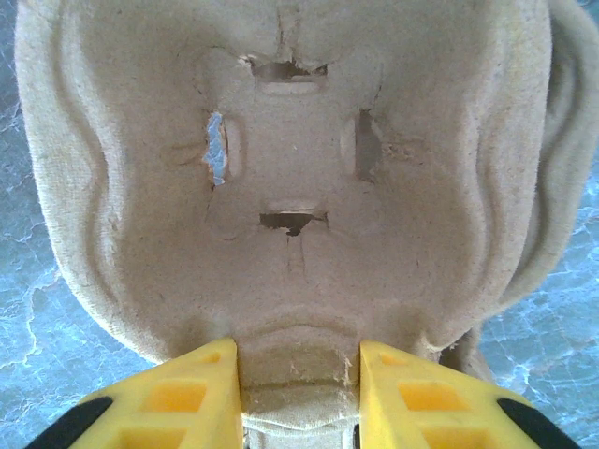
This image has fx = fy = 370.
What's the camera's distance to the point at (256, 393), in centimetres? ~8 cm
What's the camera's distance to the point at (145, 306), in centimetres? ~9 cm
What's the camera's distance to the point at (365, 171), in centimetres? ~12 cm
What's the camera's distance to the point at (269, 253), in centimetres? ~11 cm
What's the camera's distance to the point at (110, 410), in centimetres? ~6 cm
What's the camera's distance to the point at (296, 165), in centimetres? ~12 cm
